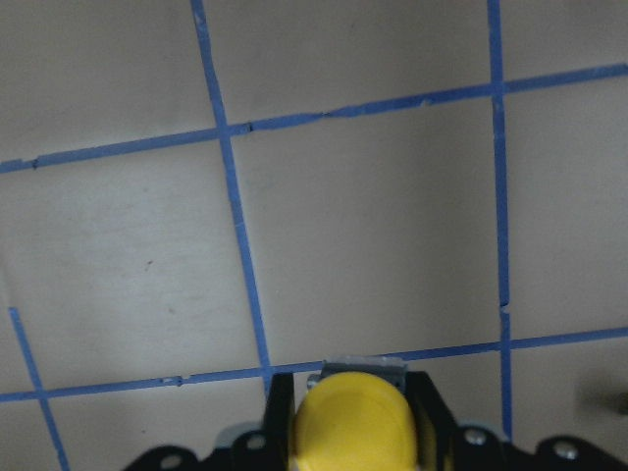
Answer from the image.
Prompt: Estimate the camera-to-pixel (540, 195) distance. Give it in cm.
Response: 40.8 cm

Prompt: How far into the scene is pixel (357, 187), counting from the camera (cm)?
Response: 41.4 cm

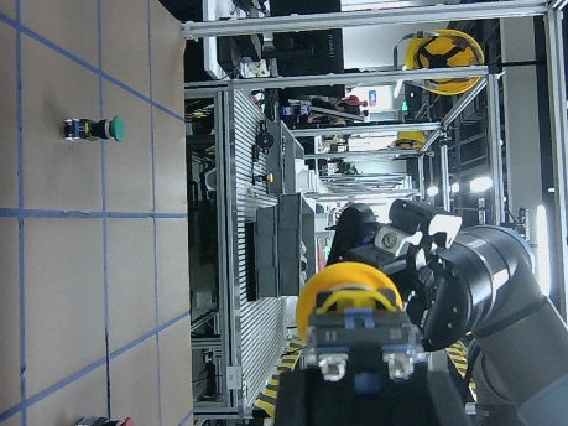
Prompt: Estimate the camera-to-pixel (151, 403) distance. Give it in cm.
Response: 117.7 cm

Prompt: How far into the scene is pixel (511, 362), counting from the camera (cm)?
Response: 47.6 cm

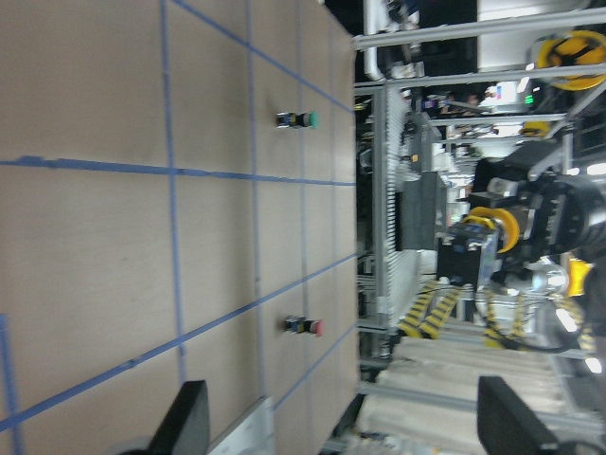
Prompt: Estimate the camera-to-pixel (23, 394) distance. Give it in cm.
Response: 41.7 cm

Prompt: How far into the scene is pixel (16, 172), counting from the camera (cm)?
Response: 40.5 cm

